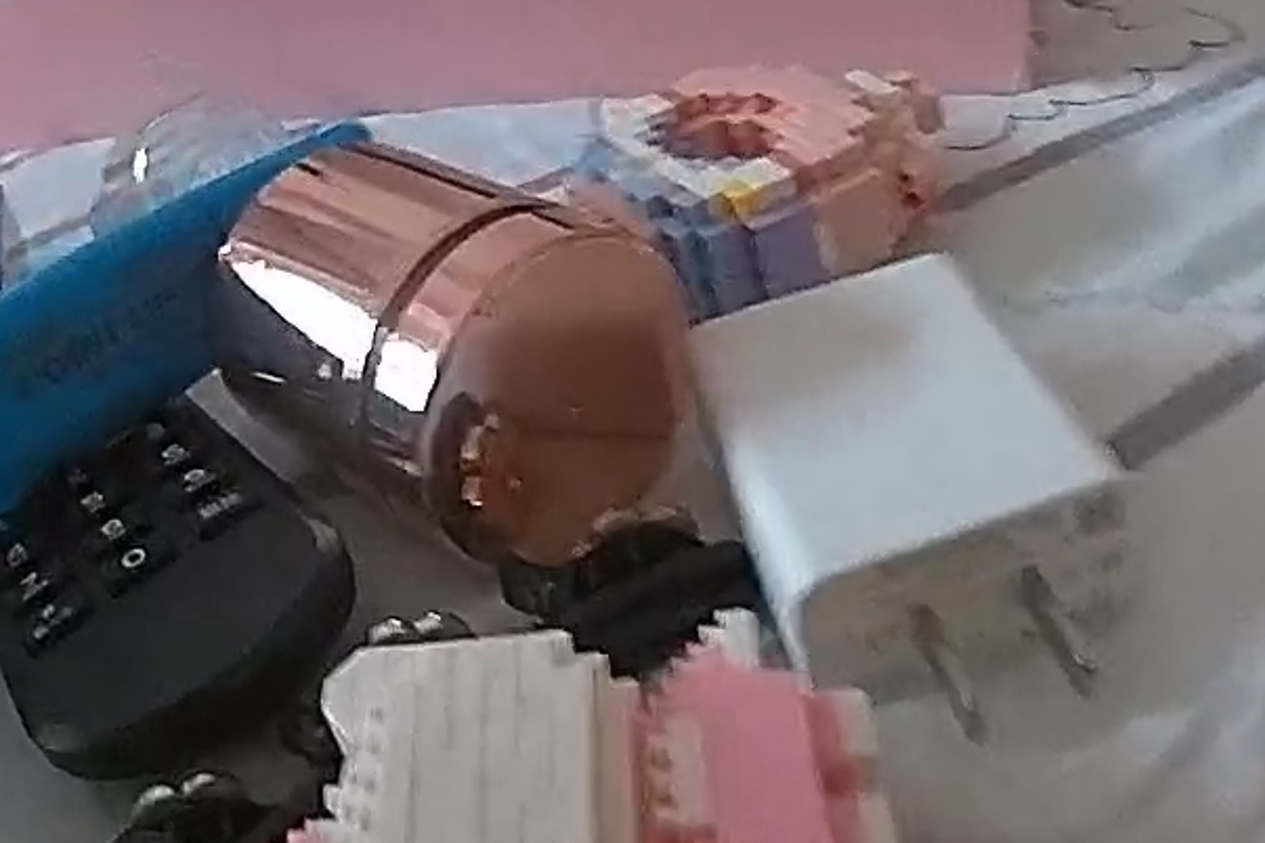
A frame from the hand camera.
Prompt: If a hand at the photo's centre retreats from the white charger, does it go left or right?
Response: left

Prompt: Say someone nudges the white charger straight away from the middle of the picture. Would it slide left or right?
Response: right

